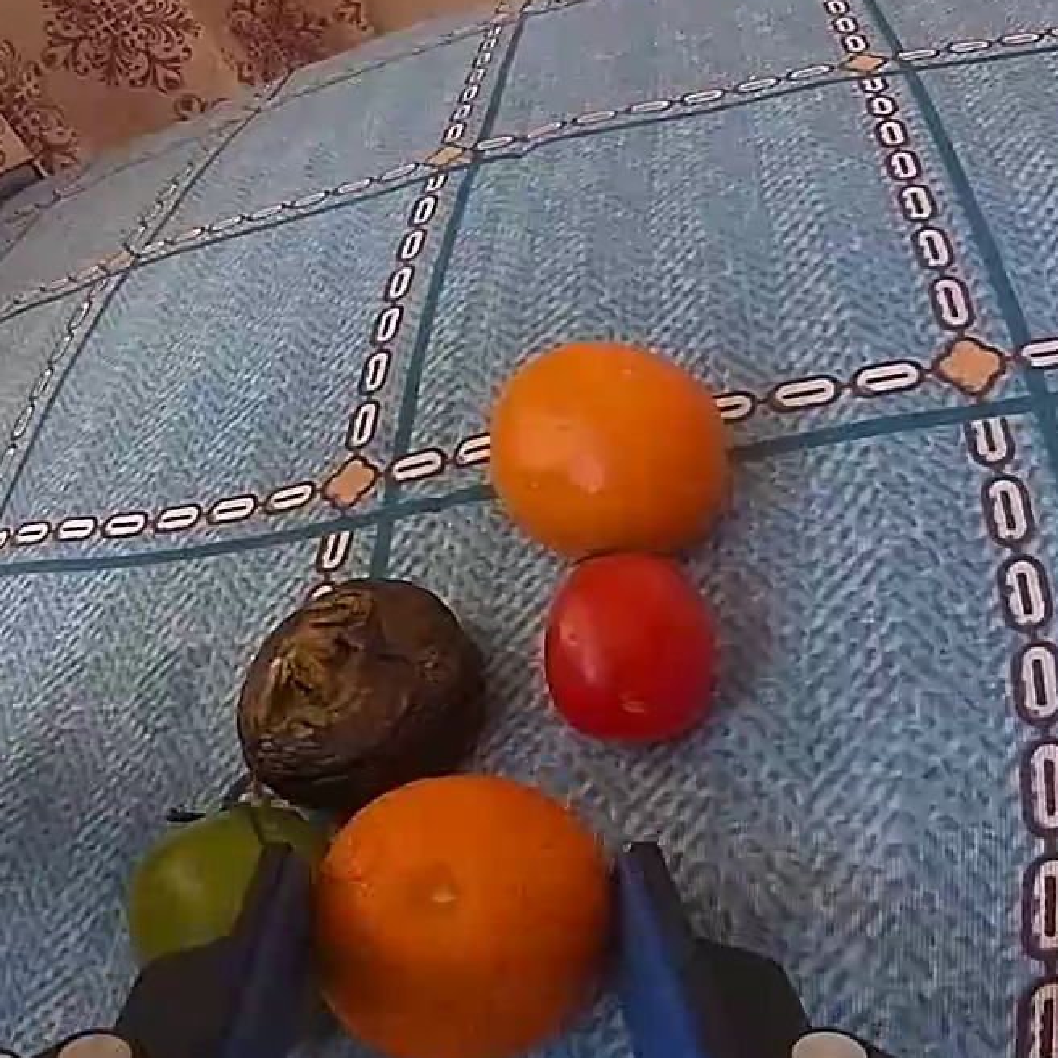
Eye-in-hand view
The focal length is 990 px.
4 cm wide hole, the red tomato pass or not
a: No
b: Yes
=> b: Yes
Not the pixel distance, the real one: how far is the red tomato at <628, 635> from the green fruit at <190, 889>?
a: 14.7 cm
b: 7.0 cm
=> b: 7.0 cm
